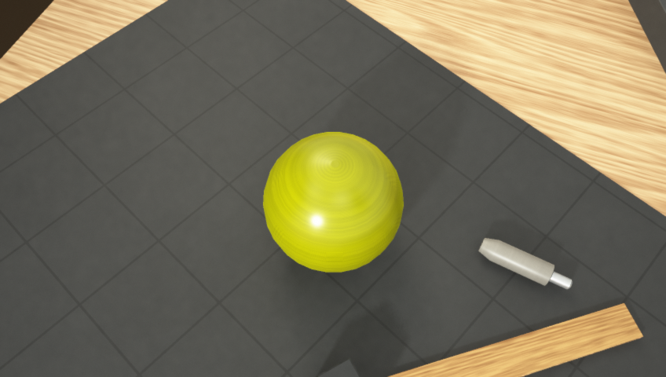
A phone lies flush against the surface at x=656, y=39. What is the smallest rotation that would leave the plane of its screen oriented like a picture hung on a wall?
about 0°

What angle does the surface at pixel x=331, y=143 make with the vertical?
about 67°

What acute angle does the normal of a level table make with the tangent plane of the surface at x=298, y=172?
about 63°

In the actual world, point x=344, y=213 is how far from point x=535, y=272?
about 10.9 centimeters

